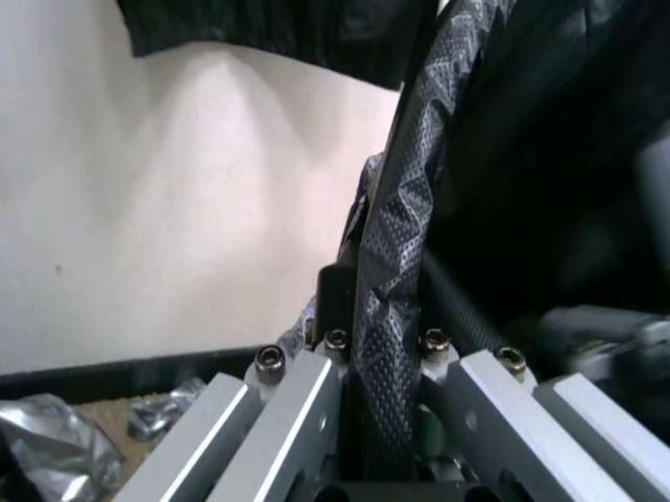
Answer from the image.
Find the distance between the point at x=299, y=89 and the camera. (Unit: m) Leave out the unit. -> 0.388
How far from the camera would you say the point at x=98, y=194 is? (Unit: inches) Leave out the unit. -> 14.5
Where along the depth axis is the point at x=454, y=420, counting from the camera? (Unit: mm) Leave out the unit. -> 92
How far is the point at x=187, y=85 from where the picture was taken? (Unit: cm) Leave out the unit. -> 35.1
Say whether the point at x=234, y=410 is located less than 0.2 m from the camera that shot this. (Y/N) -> Y.
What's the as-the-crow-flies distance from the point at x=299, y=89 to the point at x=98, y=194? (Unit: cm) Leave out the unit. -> 23.6
